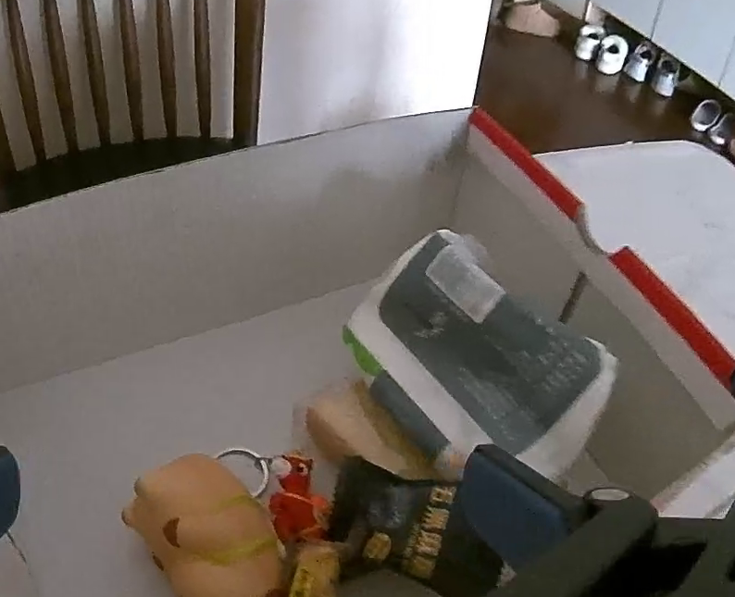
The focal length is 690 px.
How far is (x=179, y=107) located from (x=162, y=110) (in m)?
0.026

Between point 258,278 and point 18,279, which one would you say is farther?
point 258,278

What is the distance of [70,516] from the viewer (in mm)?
275

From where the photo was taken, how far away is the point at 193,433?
1.036 ft

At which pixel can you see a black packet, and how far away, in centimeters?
(414, 536), 24.2 centimeters

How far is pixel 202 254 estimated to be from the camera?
0.319m

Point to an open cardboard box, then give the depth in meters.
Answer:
[194,224], 0.305 meters

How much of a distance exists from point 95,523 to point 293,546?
0.090m

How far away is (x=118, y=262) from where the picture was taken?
29.6 cm

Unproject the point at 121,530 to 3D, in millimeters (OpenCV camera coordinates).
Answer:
(-104, 102, 276)

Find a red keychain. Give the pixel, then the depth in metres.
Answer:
[294, 499], 0.274 metres

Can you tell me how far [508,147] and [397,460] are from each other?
158 mm

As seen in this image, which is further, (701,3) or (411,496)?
(701,3)

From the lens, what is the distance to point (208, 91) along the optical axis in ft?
3.260

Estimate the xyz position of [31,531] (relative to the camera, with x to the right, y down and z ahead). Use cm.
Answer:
(-14.4, 10.4, 26.6)

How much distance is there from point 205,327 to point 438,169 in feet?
0.485

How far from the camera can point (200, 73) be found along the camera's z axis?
974 mm

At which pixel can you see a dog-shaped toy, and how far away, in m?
(209,543), 0.236 m

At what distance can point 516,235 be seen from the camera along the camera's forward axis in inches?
13.60

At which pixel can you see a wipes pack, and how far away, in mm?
[492, 354], 277 mm

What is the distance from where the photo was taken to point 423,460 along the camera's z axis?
0.939 ft
